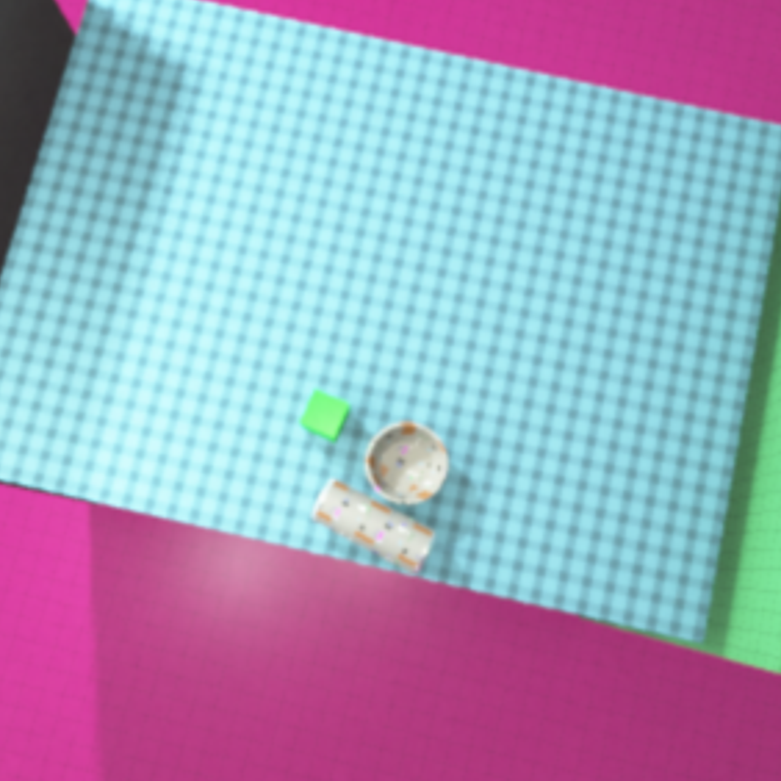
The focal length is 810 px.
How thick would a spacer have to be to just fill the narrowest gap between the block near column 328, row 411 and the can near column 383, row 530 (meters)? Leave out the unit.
0.044
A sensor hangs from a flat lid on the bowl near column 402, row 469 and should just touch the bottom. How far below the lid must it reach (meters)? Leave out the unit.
0.034
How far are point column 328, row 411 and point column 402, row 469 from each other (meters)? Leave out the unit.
0.110
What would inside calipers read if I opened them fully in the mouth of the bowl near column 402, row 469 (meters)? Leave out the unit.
0.084
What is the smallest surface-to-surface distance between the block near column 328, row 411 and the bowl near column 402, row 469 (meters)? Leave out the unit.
0.040
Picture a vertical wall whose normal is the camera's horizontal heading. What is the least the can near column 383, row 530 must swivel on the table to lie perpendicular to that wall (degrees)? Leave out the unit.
62
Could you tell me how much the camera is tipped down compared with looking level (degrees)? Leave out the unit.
78
